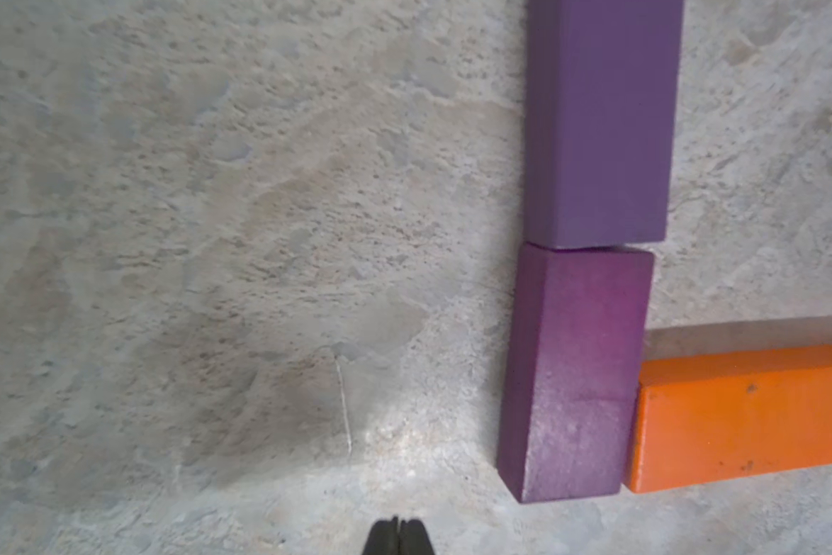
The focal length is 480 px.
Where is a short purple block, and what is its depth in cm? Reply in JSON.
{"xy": [579, 318], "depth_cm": 10.8}
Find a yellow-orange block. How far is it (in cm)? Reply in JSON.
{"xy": [777, 410], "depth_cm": 12.6}
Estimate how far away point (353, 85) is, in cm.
10.0
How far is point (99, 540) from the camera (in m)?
0.11
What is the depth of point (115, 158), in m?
0.09
